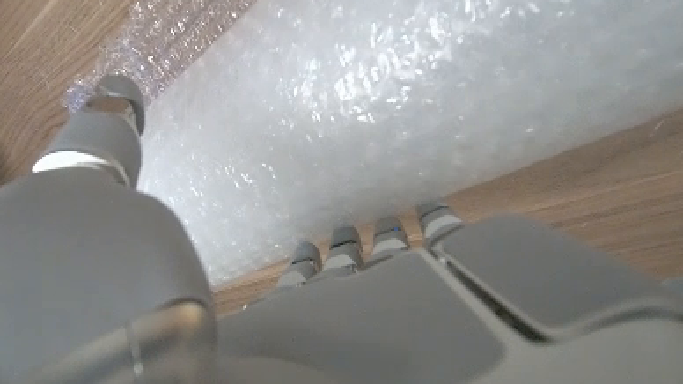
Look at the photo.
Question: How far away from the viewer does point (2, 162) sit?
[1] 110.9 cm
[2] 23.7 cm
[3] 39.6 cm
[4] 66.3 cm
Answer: [3]

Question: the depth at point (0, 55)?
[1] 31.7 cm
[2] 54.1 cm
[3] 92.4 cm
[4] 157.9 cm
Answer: [1]

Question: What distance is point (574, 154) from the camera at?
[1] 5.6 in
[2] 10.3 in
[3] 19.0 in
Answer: [2]

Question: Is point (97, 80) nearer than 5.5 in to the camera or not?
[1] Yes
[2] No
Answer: [2]

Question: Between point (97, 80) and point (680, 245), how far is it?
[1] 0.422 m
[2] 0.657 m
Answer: [1]

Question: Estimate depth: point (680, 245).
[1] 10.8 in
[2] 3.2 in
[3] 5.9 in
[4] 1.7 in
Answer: [1]

